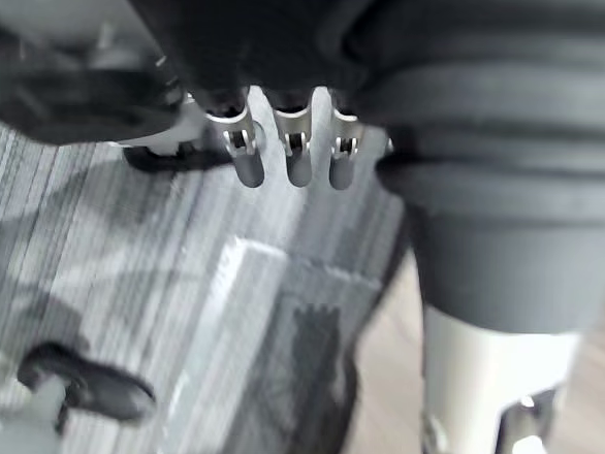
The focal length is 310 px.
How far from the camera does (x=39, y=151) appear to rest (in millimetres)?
453

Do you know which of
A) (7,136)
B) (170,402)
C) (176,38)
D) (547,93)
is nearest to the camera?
(547,93)

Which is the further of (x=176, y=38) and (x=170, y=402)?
(x=170, y=402)

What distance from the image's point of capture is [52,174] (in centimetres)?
46.1

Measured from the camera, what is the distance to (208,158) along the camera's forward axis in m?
0.491

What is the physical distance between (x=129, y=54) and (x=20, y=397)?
58.3 cm

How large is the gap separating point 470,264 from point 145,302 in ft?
1.788

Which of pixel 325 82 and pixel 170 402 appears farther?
pixel 170 402

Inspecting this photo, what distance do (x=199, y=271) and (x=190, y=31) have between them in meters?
0.491

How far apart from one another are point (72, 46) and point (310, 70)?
0.167 m

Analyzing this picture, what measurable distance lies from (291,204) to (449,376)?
48.5cm

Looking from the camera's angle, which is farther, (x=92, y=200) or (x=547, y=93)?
(x=92, y=200)

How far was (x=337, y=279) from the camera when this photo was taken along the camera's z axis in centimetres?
57.8

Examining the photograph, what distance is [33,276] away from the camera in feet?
1.540

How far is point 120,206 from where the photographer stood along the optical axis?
19.13 inches

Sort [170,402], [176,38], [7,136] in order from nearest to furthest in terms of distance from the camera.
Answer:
[176,38] → [7,136] → [170,402]

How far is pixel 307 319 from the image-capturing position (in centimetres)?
57.2

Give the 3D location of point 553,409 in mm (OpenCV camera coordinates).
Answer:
(49, 36, 59)

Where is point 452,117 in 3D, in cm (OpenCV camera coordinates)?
(2.4, -1.7, 4.9)

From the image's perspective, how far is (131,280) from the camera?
1.639ft

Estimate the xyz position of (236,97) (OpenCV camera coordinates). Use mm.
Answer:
(-22, -43, 106)

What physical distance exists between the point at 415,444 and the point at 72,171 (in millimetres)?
556

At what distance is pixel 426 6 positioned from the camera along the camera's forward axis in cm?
4.4
